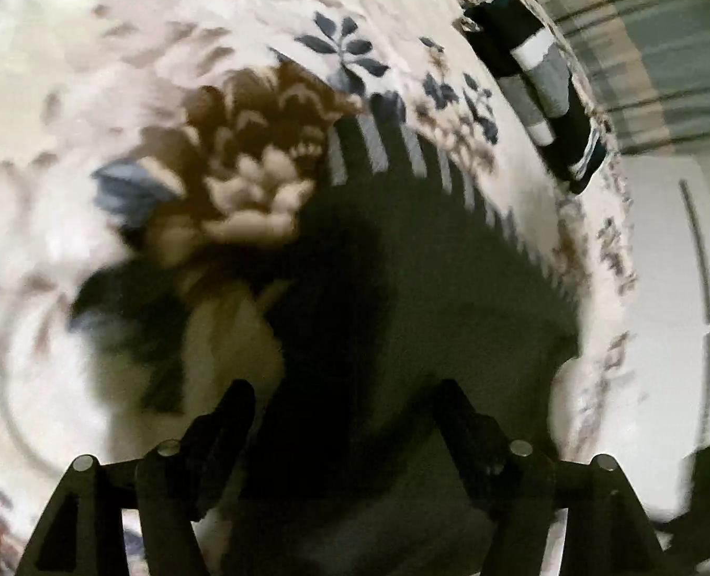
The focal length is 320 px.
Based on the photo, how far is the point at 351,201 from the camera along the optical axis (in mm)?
153

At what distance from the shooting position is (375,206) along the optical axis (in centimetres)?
15.4

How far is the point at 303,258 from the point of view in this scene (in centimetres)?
14.5

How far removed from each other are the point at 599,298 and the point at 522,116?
0.350 m

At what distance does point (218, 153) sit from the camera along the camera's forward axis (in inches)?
4.89

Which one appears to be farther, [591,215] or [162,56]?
[591,215]

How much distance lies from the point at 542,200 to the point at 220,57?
0.364 meters

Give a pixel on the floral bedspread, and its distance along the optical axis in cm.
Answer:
(132, 74), 9.7 cm

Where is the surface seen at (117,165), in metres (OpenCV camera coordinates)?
(-0.097, -0.052, 0.098)

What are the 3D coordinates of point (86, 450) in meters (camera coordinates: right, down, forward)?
(-0.109, 0.066, 0.083)

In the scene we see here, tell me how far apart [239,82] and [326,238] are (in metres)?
0.093

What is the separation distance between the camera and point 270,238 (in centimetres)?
13.9

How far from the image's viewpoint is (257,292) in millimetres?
134

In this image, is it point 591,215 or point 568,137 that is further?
point 591,215

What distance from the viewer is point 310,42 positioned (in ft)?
0.517

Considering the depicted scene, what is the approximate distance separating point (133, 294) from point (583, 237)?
56.0cm

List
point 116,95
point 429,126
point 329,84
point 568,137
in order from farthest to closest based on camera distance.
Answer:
point 568,137
point 429,126
point 329,84
point 116,95

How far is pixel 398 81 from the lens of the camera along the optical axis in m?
0.200
